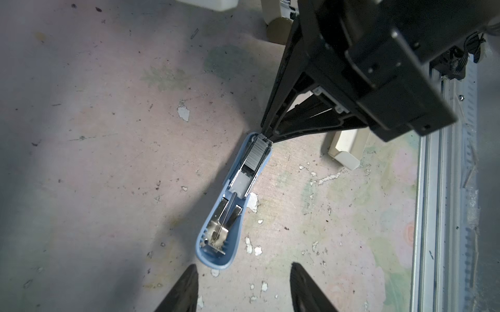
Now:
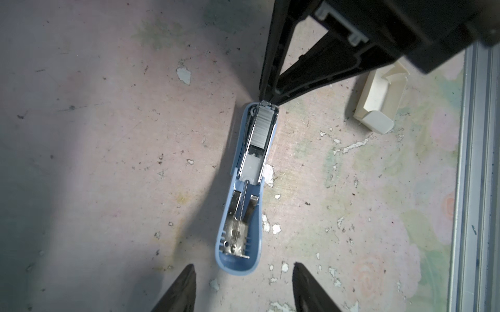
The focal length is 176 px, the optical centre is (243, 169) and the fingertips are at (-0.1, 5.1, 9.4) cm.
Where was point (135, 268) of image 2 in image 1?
[127, 284]
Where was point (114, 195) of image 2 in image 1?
[113, 217]
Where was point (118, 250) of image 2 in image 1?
[112, 268]
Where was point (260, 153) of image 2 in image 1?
[250, 174]
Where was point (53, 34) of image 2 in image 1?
[71, 74]
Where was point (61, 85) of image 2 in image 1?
[74, 118]
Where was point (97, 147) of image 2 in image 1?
[101, 173]
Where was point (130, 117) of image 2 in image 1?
[134, 147]
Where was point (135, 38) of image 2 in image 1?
[143, 80]
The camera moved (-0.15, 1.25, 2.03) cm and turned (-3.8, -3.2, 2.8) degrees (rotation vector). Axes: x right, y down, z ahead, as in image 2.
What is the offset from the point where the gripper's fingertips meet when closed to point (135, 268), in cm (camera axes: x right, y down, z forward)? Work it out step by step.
In image 1: (127, 284)
Lens distortion: small
Corrected for the turn = (127, 284) rotated by (3.8, 3.2, -2.8) degrees = (150, 269)
Parallax in x = 150 - 135 = 15 px
Pixels from centre = 150 - 243 = -93 px
Depth = (focal length * move right - pixels from centre * move ahead) / parallax = (176 * (-0.15) - (-93) * 2.03) / 15 = (-26.4 - (-188.79)) / 15 = 162.39 / 15 = 10.8 cm
Right of the camera: about -6.6 cm
Down from the camera: about 5.6 cm
Offset = (right, down, depth) - fingertips = (-6.6, 5.6, 10.8) - (-0.1, 5.1, 9.4) = (-6.5, 0.5, 1.4) cm
Between the fingers? no
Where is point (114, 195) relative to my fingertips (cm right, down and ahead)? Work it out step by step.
In image 1: (113, 217)
Lens distortion: small
Corrected for the turn = (113, 217) rotated by (3.8, 3.2, -2.8) degrees = (132, 209)
Parallax in x = 132 - 114 = 18 px
Pixels from centre = 132 - 243 = -111 px
Depth = (focal length * move right - pixels from centre * move ahead) / parallax = (176 * (-0.15) - (-111) * 2.03) / 18 = (-26.4 - (-225.33)) / 18 = 198.93 / 18 = 11.1 cm
Right of the camera = (x - centre x) * depth / focal length = (114 - 243) * 11.1 / 176 = -8.1 cm
Down from the camera = (y - centre y) * depth / focal length = (195 - 169) * 11.1 / 176 = 1.6 cm
Offset = (right, down, depth) - fingertips = (-8.1, 1.6, 11.1) - (-0.1, 5.1, 9.4) = (-8.0, -3.5, 1.7) cm
Between the fingers? no
